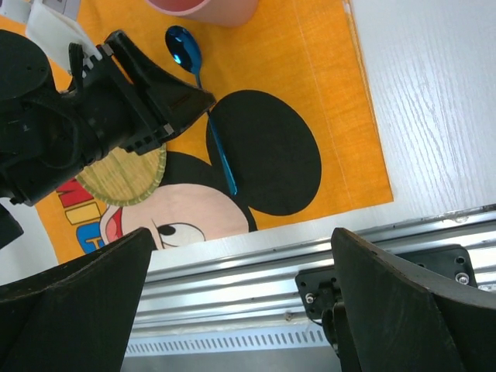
The horizontal offset in the image from the tool tip to the spoon @ 183,46 is seventy millimetres left.
The arm's lateral step to align the jaws with the pink cup @ 231,13 is eleven millimetres left.
Along where the gripper points, the separation between its tips and the pink cup @ 231,13 is two hundred thirty-two millimetres.
